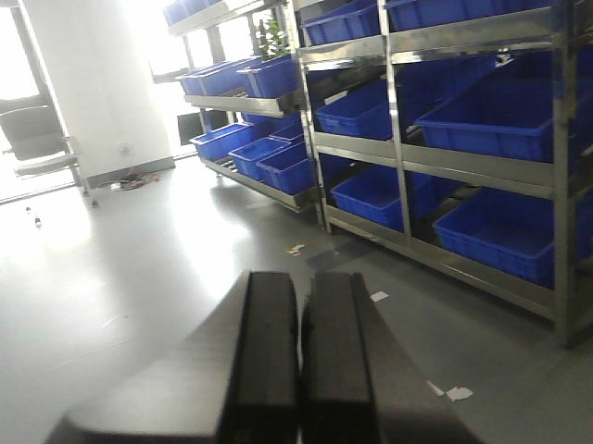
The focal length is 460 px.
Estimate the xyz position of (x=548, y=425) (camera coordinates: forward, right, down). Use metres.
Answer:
(1.177, 0.667, 0.576)

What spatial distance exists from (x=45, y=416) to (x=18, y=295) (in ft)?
3.685

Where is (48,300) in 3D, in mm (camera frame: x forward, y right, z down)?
(2281, -1179, 493)

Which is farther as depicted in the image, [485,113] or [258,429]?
[485,113]

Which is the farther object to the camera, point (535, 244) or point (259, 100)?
point (259, 100)

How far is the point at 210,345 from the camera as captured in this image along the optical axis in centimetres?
8.3

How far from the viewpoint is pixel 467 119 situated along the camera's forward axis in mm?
1725

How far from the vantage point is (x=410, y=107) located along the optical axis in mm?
1899

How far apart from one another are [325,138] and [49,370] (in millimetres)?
1515

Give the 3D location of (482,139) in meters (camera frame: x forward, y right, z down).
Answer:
(1.444, 0.611, -0.193)

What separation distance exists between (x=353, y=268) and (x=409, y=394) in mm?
2069

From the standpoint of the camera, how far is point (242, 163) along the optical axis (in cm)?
303.2

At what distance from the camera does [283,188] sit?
2.576m

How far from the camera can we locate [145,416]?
0.203ft

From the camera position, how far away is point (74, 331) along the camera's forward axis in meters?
1.950

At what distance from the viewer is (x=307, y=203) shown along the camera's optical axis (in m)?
2.553

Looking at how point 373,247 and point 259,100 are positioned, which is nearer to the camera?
point 373,247

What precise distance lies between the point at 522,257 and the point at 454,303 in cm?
37.1

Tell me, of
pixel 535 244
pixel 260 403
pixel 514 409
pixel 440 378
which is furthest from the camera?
pixel 535 244

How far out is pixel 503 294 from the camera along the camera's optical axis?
5.126 feet

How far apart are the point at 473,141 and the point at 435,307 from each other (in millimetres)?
640

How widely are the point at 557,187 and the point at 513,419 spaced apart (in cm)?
63.7

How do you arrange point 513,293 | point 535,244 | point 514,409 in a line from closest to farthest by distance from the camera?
point 514,409
point 513,293
point 535,244
